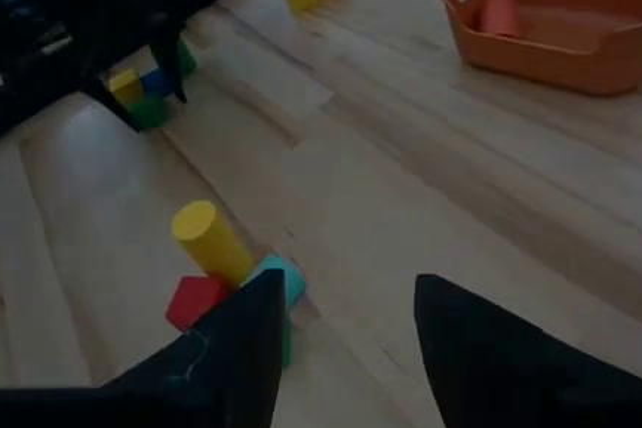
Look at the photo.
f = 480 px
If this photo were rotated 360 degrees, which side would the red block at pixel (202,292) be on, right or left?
Left

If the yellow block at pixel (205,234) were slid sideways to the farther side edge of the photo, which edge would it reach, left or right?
Right

